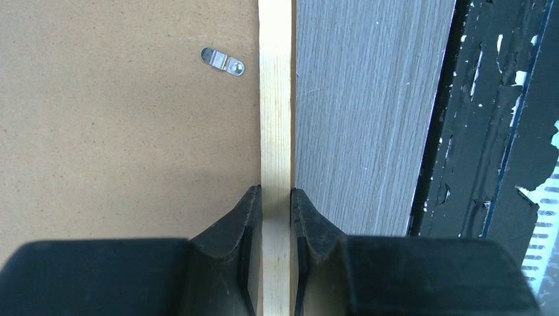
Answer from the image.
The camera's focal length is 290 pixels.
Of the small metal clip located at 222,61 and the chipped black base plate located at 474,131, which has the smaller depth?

The small metal clip.

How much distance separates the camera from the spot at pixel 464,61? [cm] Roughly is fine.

22 cm.

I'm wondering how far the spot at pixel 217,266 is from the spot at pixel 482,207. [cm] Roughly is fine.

28 cm.

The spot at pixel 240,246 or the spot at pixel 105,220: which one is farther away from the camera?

The spot at pixel 105,220.

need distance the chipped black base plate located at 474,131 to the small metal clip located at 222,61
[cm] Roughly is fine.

21 cm.

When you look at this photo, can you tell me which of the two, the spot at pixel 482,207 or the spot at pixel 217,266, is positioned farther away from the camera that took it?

The spot at pixel 482,207.

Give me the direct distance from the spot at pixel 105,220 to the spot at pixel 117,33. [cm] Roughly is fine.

14 cm.

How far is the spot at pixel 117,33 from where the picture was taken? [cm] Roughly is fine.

20 cm.

